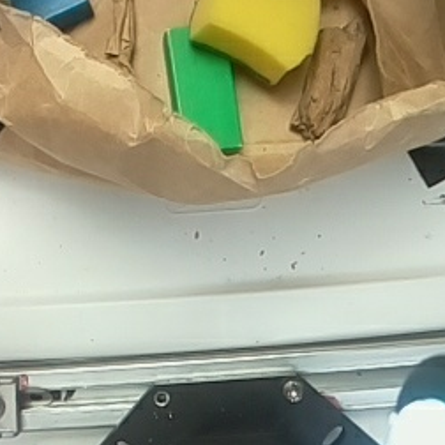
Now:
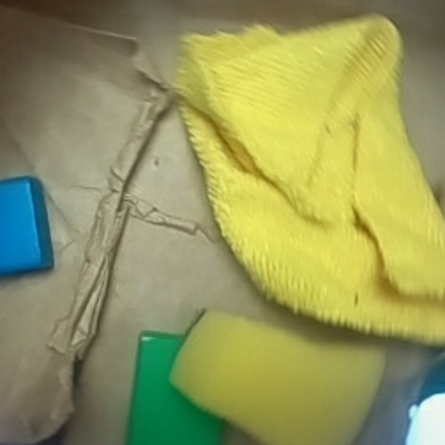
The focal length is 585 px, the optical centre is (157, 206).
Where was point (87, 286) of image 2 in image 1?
[120, 15]
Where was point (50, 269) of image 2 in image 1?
[92, 16]
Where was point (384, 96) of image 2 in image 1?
out of view
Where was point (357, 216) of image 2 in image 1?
out of view
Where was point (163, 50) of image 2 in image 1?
out of view
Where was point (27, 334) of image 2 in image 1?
[88, 61]
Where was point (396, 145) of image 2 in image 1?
out of view
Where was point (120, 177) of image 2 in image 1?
out of view
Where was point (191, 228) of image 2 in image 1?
out of view
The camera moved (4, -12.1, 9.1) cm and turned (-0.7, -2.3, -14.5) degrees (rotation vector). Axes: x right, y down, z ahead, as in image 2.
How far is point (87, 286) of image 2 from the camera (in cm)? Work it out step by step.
Match in image 1: (120, 15)
Lens distortion: small
With the camera's turn undone = (120, 15) rotated by (0.7, 2.3, 14.5) degrees = (193, 7)
Shift in y = 7 - 286 = -279 px
Pixels from centre = 7 - 206 = -199 px
Depth = (focal length * move down - pixels from centre * move ahead) / shift = (585 * (-12.1) - (-199) * 9.1) / (-279) = (-7078.5 - (-1810.9)) / (-279) = -5267.6 / (-279) = 18.9 cm
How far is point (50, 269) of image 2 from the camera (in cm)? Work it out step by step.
Match in image 1: (92, 16)
Lens distortion: small
With the camera's turn undone = (92, 16) rotated by (0.7, 2.3, 14.5) degrees = (166, 1)
Shift in y = 1 - 269 = -268 px
Pixels from centre = 1 - 206 = -205 px
Depth = (focal length * move down - pixels from centre * move ahead) / shift = (585 * (-12.1) - (-205) * 9.1) / (-268) = (-7078.5 - (-1865.5)) / (-268) = -5213 / (-268) = 19.5 cm
